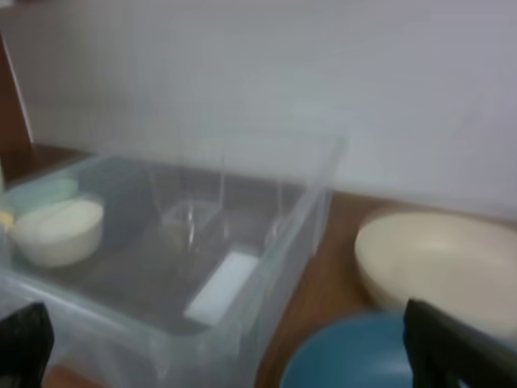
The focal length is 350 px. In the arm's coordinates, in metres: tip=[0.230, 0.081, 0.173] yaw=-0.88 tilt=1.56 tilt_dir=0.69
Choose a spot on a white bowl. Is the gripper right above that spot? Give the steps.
White bowl: pixel (57, 232)
Going straight down, the gripper lands: below the image
Offset right in the image ≈ -0.185 m
Offset up in the image ≈ 0.252 m
Image right, in the arm's axes = (cos(yaw), sin(yaw)) = (cos(-0.88), sin(-0.88)) = (0.637, -0.771)
Image up, in the arm's axes = (-sin(yaw), cos(yaw)) = (0.771, 0.637)
Move = offset right · image right + offset up · image up = -0.185 · (0.637, -0.771) + 0.252 · (0.771, 0.637) = (0.076, 0.303) m
New position = tip + move = (0.230, 0.081) + (0.076, 0.303) = (0.306, 0.384) m
Length of the move = √(0.076² + 0.303²) = 0.312 m
Lined up (within 0.02 m)? 0.312 ≥ 0.02, so no
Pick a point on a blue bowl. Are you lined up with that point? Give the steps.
Blue bowl: pixel (351, 357)
Going straight down, the gripper lands: below the image
Offset right in the image ≈ 0.092 m
Offset up in the image ≈ 0.117 m
Image right, in the arm's axes = (cos(yaw), sin(yaw)) = (cos(-0.88), sin(-0.88)) = (0.637, -0.771)
Image up, in the arm's axes = (-sin(yaw), cos(yaw)) = (0.771, 0.637)
Move = offset right · image right + offset up · image up = 0.092 · (0.637, -0.771) + 0.117 · (0.771, 0.637) = (0.149, 0.004) m
New position = tip + move = (0.230, 0.081) + (0.149, 0.004) = (0.379, 0.085) m
Length of the move = √(0.149² + 0.004²) = 0.149 m
Lined up (within 0.02 m)? 0.149 ≥ 0.02, so no
